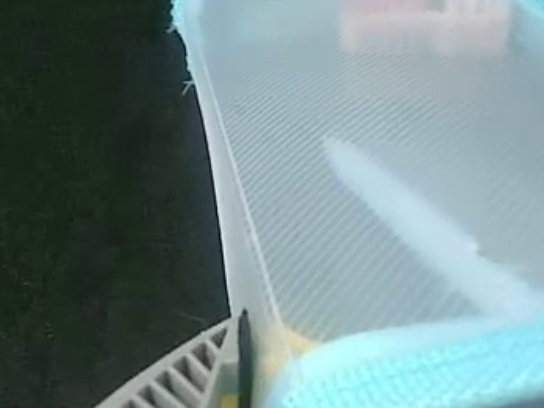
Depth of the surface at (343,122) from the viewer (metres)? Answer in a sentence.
The distance between the lens and the surface at (343,122) is 0.245m.

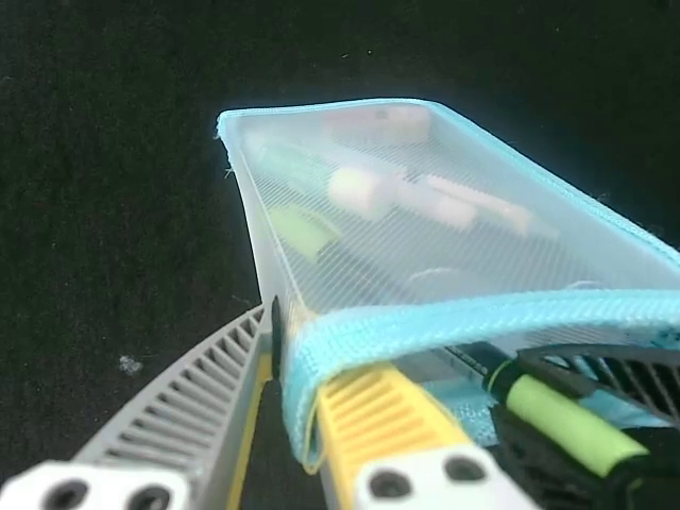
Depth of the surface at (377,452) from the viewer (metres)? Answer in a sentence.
The distance between the lens and the surface at (377,452) is 0.083m.

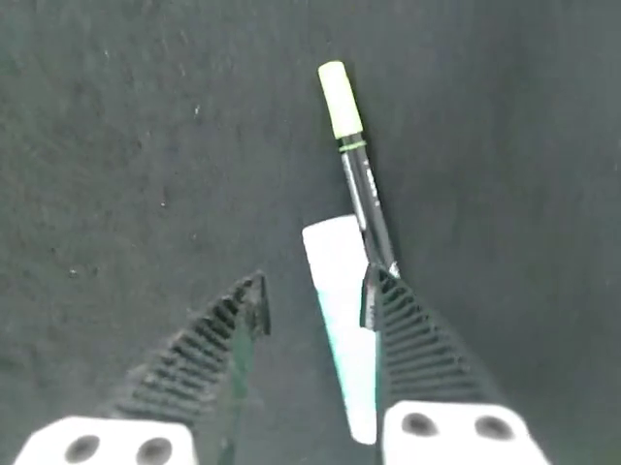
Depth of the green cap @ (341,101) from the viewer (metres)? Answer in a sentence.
The distance between the lens and the green cap @ (341,101) is 0.163m.

